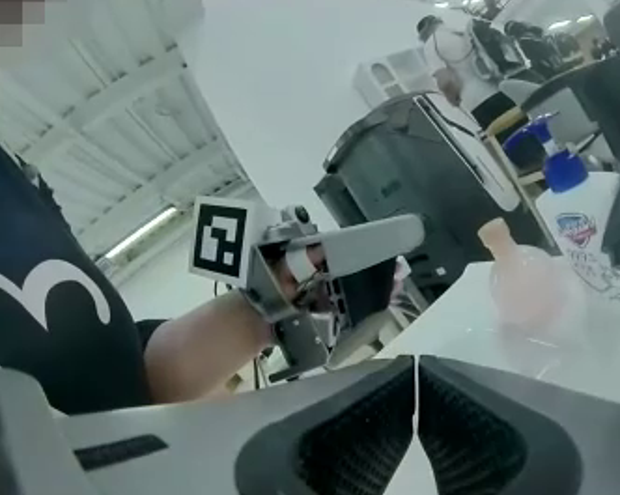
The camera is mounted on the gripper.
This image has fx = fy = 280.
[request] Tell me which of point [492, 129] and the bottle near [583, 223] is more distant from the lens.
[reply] Point [492, 129]
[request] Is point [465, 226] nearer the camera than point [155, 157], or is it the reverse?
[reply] Point [465, 226]
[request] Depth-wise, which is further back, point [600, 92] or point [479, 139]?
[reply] Point [479, 139]
